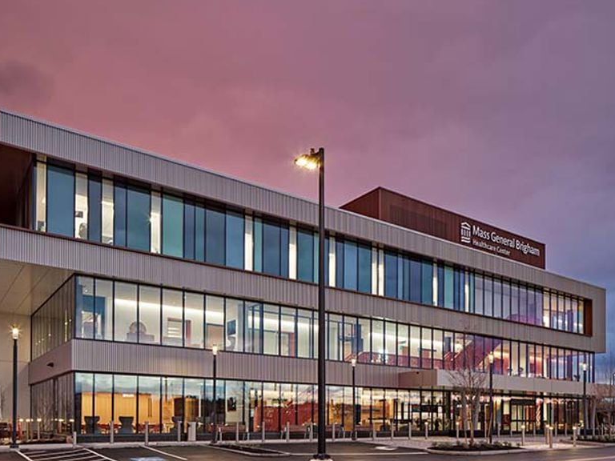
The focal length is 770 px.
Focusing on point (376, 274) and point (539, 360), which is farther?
point (539, 360)

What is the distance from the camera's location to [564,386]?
207 feet

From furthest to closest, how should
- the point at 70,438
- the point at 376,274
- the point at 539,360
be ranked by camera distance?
1. the point at 539,360
2. the point at 376,274
3. the point at 70,438

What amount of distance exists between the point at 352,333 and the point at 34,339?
66.7 ft

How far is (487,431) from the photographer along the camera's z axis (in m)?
55.9

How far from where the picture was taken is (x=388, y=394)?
170 ft

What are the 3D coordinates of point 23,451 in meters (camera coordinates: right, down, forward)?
(-11.66, 9.09, 31.47)

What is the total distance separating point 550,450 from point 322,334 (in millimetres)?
27856

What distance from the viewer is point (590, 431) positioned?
65401 mm

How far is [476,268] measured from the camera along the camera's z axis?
193 feet

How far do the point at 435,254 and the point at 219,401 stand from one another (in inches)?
814

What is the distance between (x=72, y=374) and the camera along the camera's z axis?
3659 centimetres

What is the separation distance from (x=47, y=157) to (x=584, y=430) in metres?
45.7

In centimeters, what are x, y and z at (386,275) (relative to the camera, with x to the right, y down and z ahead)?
(535, 307, 5213)

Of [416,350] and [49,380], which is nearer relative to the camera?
[49,380]

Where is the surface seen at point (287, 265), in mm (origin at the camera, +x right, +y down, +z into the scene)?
(-1225, 2093, 46118)

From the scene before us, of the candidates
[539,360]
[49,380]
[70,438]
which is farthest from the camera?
[539,360]

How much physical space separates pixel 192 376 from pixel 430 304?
2087cm

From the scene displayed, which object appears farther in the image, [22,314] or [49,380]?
[22,314]

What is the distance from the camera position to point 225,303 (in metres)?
43.1

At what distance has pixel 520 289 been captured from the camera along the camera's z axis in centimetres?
6352

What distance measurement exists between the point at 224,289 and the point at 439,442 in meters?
15.6

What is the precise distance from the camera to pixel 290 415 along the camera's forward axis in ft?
149
